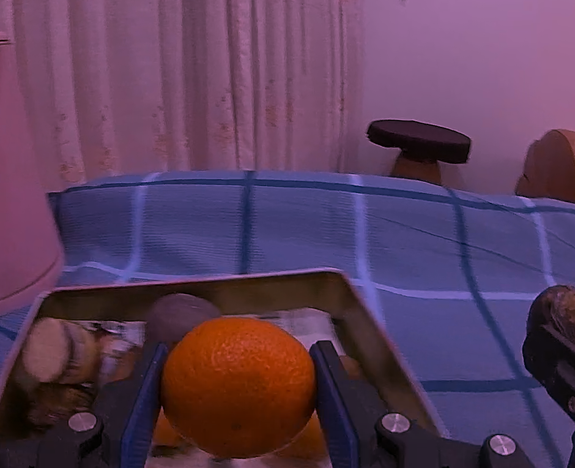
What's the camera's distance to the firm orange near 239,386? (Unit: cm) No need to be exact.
The firm orange near 239,386 has a depth from the camera of 9 cm.

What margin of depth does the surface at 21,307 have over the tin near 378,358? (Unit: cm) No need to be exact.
The front-to-back separation from the tin near 378,358 back to the surface at 21,307 is 6 cm.

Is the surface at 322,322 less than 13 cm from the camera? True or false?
false

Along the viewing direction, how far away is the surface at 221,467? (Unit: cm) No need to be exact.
The camera is separated from the surface at 221,467 by 16 cm.

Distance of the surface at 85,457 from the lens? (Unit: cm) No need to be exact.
From where the picture was taken, the surface at 85,457 is about 6 cm away.

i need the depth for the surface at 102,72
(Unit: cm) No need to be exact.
From the look of it, the surface at 102,72 is 92 cm from the camera.

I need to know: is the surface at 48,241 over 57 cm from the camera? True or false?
false

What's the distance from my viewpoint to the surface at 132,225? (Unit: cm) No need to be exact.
Looking through the camera, the surface at 132,225 is about 34 cm away.

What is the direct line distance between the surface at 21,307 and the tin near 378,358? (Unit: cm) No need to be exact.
A straight line from the surface at 21,307 to the tin near 378,358 would be 28 cm long.

